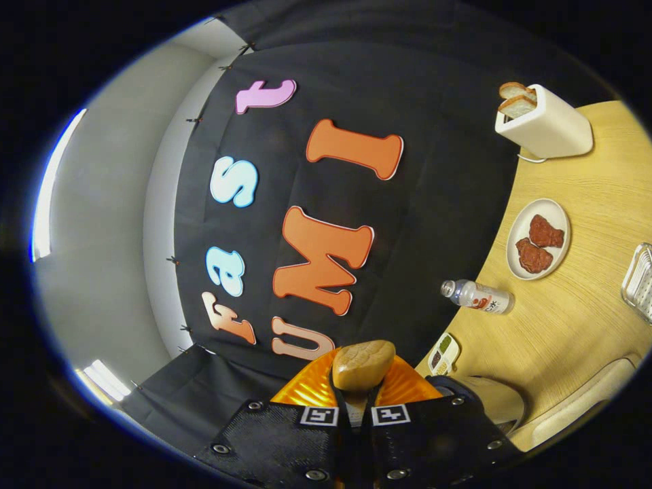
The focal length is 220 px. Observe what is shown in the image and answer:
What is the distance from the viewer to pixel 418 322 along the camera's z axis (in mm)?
674

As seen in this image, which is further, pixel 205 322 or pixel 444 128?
pixel 205 322

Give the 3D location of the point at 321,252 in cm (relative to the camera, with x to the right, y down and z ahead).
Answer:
(-1.4, 2.8, 68.4)

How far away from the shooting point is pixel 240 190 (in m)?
0.724

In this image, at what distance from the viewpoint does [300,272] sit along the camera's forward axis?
2.366 feet

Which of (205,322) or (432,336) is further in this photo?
(205,322)

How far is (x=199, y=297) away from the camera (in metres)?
0.960

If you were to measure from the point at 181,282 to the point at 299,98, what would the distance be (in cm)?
112.4

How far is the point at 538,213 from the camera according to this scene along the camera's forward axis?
31.0 cm

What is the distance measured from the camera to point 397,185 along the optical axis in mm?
585

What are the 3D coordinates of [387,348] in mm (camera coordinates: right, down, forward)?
(30, 61, 97)

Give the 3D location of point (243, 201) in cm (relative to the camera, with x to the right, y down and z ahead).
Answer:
(-29.8, -17.3, 72.9)

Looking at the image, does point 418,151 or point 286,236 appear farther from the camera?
point 286,236

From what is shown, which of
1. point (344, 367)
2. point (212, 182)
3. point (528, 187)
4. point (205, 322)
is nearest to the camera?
point (344, 367)

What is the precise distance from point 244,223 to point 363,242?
43.3 centimetres

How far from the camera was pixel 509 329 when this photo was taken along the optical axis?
32.7 cm

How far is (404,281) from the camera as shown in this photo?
64.8 centimetres

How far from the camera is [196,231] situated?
0.853m

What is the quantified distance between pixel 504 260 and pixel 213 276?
108.8 centimetres

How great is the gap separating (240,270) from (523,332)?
0.922 meters

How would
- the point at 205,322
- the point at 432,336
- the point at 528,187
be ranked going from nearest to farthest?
1. the point at 528,187
2. the point at 432,336
3. the point at 205,322

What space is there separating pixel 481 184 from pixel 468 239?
0.200 m

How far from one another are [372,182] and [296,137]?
0.989 ft
